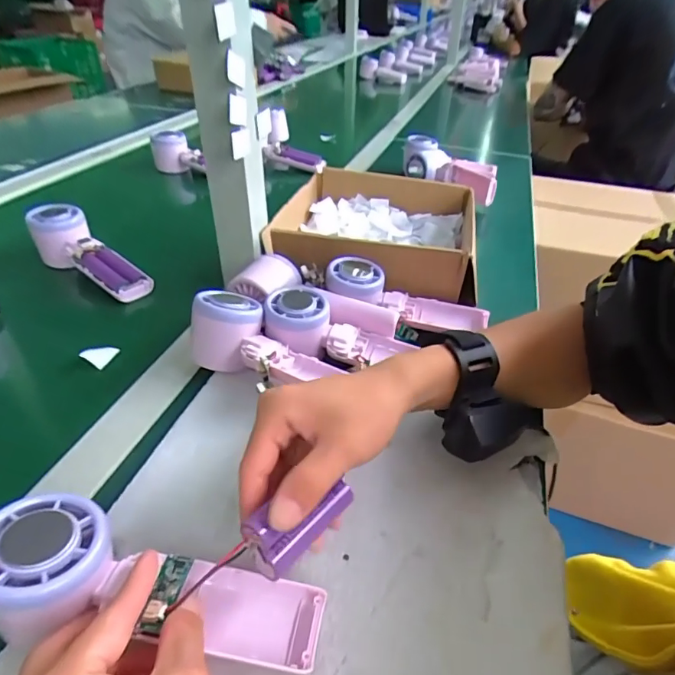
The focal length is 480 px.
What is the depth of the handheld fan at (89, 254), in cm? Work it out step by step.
Edges: (34, 208), (131, 302)
Physical span ≈ 15.0 cm
Span in the image = √((131 - 34)² + (302 - 208)²) = 135 px
Depth = focal length × physical span / span in the image = 480 × 15.0 / 135 = 53.3 cm
